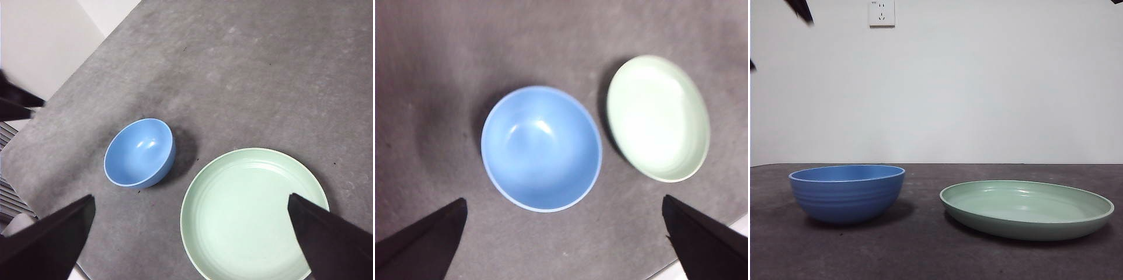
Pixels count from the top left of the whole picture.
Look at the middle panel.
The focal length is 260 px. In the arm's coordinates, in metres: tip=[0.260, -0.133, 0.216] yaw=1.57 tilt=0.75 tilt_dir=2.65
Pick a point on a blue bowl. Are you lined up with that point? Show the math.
Blue bowl: pixel (540, 148)
Spot straight below the gripper: (495, 213)
Offset right in the picture ≈ 0.049 m
Offset up in the picture ≈ 0.078 m
Picture right, in the arm's axes = (cos(yaw), sin(yaw)) = (cos(1.57), sin(1.57)) = (0.001, 1.000)
Picture up, in the arm's axes = (-sin(yaw), cos(yaw)) = (-1.000, 0.001)
Move = offset right × picture right + offset up × picture up = 0.049 × (0.001, 1.000) + 0.078 × (-1.000, 0.001) = (-0.078, 0.049) m
Goal = tip + move = (0.260, -0.133) + (-0.078, 0.049) = (0.182, -0.084) m
Length of the move = √((-0.078)² + 0.049²) = 0.092 m
Lined up (within 0.02 m)? 0.092 ≥ 0.02, so no
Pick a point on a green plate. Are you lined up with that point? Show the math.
Green plate: pixel (659, 118)
Spot straight below the gripper: (495, 213)
Offset right in the picture ≈ 0.252 m
Offset up in the picture ≈ 0.150 m
Picture right, in the arm's axes = (cos(yaw), sin(yaw)) = (cos(1.57), sin(1.57)) = (0.001, 1.000)
Picture up, in the arm's axes = (-sin(yaw), cos(yaw)) = (-1.000, 0.001)
Move = offset right × picture right + offset up × picture up = 0.252 × (0.001, 1.000) + 0.150 × (-1.000, 0.001) = (-0.150, 0.252) m
Goal = tip + move = (0.260, -0.133) + (-0.150, 0.252) = (0.110, 0.119) m
Length of the move = √((-0.150)² + 0.252²) = 0.293 m
Lined up (within 0.02 m)? 0.293 ≥ 0.02, so no
